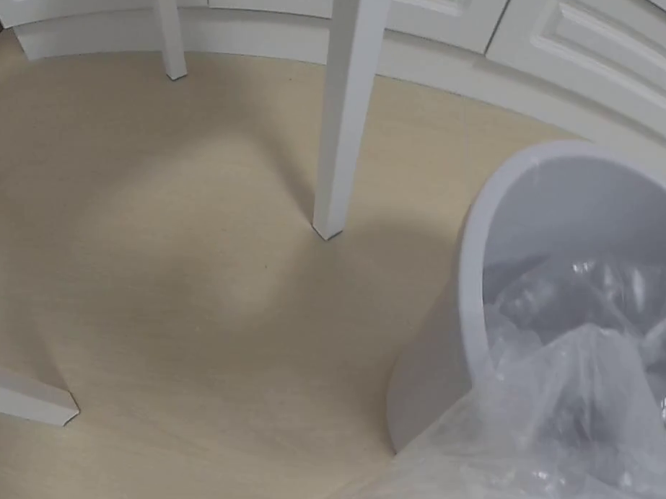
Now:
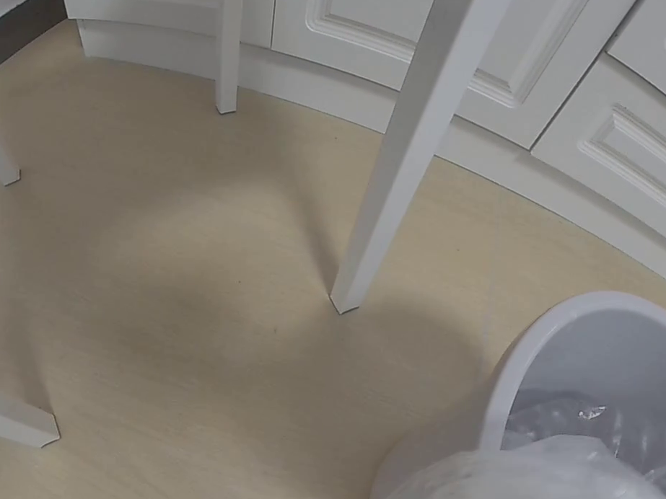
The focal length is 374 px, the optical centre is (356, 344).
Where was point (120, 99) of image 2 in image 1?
[72, 91]
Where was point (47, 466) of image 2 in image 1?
[72, 442]
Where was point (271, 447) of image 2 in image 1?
[282, 376]
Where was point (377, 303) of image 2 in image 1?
[359, 223]
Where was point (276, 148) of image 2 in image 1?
[234, 100]
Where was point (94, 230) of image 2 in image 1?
[73, 214]
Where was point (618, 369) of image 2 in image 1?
[599, 225]
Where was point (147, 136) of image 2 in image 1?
[106, 117]
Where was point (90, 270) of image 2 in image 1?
[77, 251]
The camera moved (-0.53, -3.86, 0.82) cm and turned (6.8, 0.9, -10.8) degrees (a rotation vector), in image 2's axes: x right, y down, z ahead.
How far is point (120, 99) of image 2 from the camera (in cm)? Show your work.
In image 1: (72, 91)
Lens distortion: too large to triangulate
Depth: about 46.2 cm
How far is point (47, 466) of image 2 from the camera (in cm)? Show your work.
In image 1: (72, 442)
Lens distortion: too large to triangulate
Depth: about 27.9 cm
